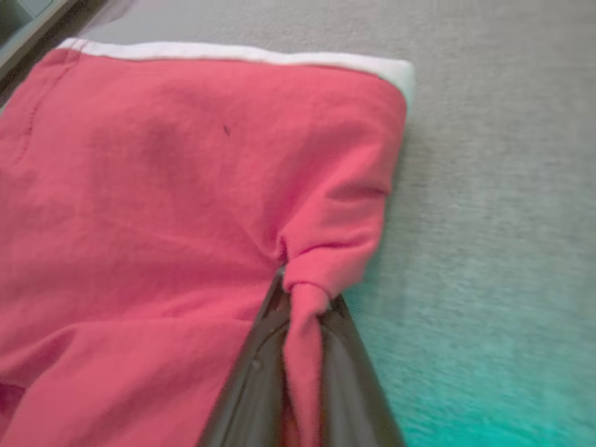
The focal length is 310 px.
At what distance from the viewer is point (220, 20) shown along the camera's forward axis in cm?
24.6

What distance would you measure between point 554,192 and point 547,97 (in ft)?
0.135

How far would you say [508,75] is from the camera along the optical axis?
0.121 metres

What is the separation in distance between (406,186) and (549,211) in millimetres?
43

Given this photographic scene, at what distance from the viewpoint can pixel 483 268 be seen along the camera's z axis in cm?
9.0

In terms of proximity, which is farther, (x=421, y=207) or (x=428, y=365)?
(x=421, y=207)

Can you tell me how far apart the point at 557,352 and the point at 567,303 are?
0.014 metres

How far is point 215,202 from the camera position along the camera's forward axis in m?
0.111

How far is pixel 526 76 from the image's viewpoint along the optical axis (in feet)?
0.387

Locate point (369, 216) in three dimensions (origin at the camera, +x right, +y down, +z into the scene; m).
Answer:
(0.023, -0.002, 0.099)

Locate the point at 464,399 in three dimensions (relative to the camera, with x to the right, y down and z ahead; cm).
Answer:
(4.5, 4.7, 7.8)

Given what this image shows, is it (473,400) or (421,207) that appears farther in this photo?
(421,207)

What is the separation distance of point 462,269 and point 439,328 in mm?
19

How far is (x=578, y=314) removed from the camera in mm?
77

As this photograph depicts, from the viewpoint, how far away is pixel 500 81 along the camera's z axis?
0.121m

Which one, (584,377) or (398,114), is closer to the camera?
(584,377)

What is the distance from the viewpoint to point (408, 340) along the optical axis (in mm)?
89

